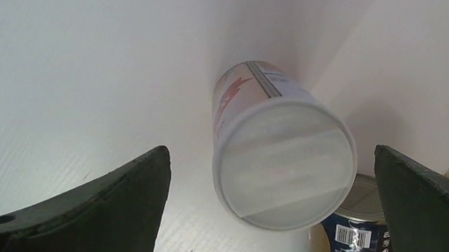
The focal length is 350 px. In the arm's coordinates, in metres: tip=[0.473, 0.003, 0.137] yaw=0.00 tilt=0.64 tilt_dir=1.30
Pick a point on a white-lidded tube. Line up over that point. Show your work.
White-lidded tube: at (285, 155)
Where the gripper would land: (271, 154)
Offset right in the picture ≈ 0.006 m
Offset up in the picture ≈ -0.001 m
Picture right, in the arm's axes = (cos(yaw), sin(yaw)) = (cos(0.00), sin(0.00)) = (1.000, 0.000)
Picture up, in the arm's axes = (-sin(yaw), cos(yaw)) = (0.000, 1.000)
Move = offset right · picture right + offset up · picture up = 0.006 · (1.000, 0.000) + (-0.001) · (0.000, 1.000) = (0.006, -0.001) m
Target = tip + move = (0.473, 0.003) + (0.006, -0.001) = (0.479, 0.002) m
Distance to move = √(0.006² + (-0.001)²) = 0.006 m
Lined up before moving (within 0.02 m)? 0.006 < 0.02, so yes
